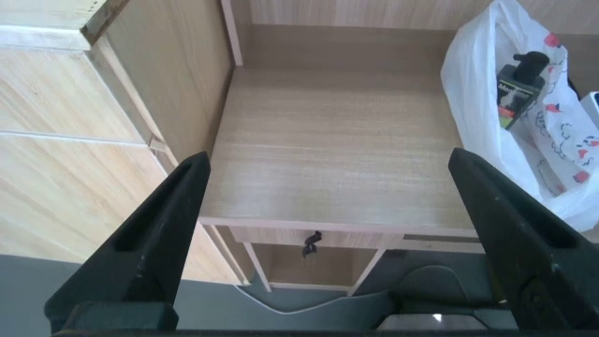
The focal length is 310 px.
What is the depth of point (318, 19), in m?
0.670
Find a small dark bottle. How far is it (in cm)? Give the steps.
Location: (520, 83)
Opposite edges: (500, 70), (534, 100)
Apparent size = √((534 - 500)² + (100 - 70)²) = 45 px
Real size ≈ 6.6 cm
Depth = focal length · real size / apparent size = 310 · 6.6 / 45 = 45.5 cm
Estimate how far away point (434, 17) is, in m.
0.659
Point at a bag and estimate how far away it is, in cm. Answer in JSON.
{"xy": [544, 153], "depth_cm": 47.8}
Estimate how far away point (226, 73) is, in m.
0.594
